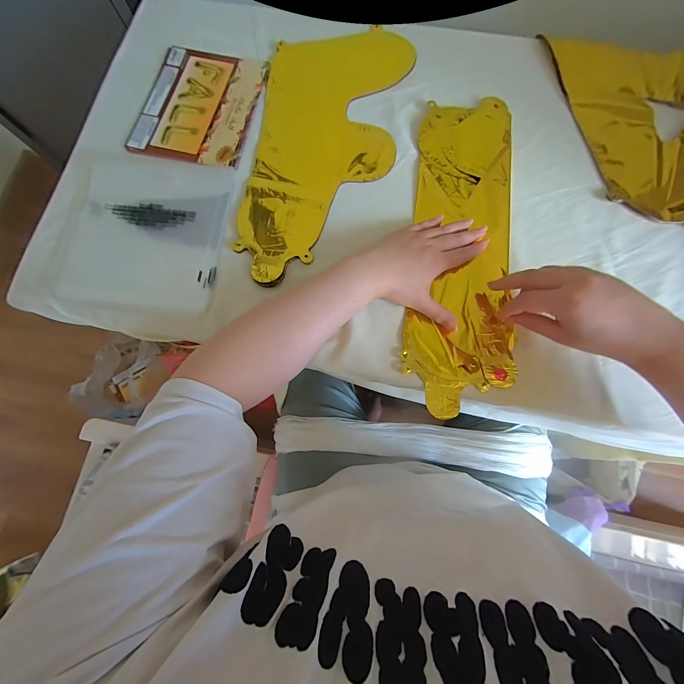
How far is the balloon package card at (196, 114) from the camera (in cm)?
43.0
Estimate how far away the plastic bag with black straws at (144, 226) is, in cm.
39.1
